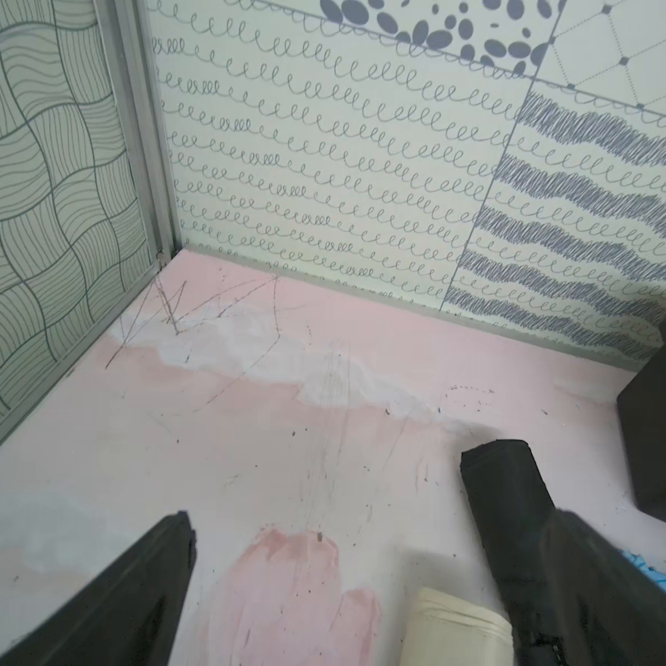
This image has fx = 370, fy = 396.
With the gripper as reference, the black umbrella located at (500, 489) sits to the right.
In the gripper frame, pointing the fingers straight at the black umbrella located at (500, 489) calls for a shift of 10.6 cm right and 15.9 cm down.
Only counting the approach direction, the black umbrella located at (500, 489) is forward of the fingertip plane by 15.0 cm.
